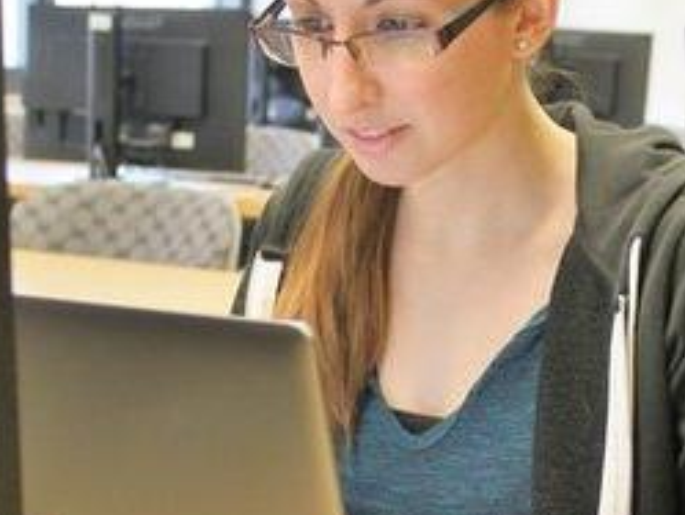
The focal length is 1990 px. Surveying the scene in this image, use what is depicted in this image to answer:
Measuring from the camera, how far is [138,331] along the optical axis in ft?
2.57

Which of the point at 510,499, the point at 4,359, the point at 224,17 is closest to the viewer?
the point at 4,359

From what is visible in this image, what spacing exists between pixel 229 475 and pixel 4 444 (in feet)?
0.43

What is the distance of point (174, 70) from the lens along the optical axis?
195 inches

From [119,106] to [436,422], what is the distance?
147 inches

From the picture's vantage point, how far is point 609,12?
22.5 ft

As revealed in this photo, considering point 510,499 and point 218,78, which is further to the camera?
point 218,78

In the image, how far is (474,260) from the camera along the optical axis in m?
1.44

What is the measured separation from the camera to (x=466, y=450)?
4.43 ft

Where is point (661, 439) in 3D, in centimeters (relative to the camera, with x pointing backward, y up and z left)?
(-129, -12, -21)

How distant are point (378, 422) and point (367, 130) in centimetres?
21

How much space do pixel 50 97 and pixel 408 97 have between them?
13.3ft

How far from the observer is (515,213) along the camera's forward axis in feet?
4.69

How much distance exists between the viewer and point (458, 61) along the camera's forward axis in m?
1.32

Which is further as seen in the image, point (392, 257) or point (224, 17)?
point (224, 17)

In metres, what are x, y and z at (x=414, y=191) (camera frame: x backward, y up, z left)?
(-1.48, 0.05, -0.05)

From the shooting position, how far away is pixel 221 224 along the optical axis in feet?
11.5

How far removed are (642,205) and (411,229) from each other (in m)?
0.21

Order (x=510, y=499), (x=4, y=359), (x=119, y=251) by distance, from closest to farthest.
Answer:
(x=4, y=359) → (x=510, y=499) → (x=119, y=251)

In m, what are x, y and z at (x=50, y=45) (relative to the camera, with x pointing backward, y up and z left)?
(-5.27, 0.55, 0.76)

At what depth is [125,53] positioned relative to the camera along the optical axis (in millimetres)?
5015

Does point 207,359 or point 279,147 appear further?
point 279,147

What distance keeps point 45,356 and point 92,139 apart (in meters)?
4.28
